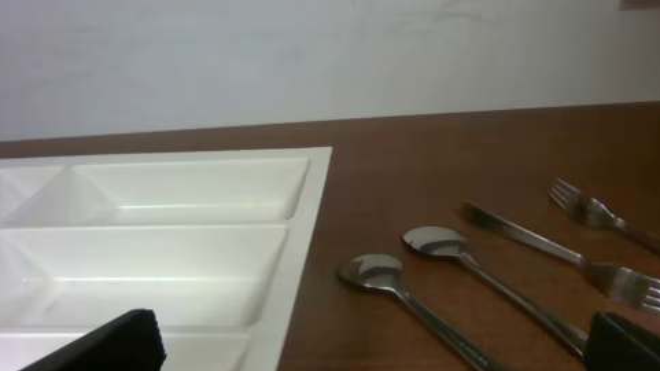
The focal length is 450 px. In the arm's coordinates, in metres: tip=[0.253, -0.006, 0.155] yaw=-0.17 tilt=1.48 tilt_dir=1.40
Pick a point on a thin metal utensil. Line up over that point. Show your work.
Thin metal utensil: at (651, 294)
Going straight down, the gripper lands: below the image
Gap right in the image ≈ 0.192 m
Gap up in the image ≈ 0.165 m
Image right, in the arm's axes = (cos(yaw), sin(yaw)) = (cos(-0.17), sin(-0.17)) = (0.986, -0.169)
Image up, in the arm's axes = (-sin(yaw), cos(yaw)) = (0.169, 0.986)
Move = gap right * image right + gap up * image up = 0.192 * (0.986, -0.169) + 0.165 * (0.169, 0.986) = (0.217, 0.130) m
Goal = tip + move = (0.253, -0.006) + (0.217, 0.130) = (0.470, 0.124) m
Distance to move = sqrt(0.217^2 + 0.130^2) = 0.253 m
Already lined up (within 0.02 m)? 0.253 >= 0.02, so no
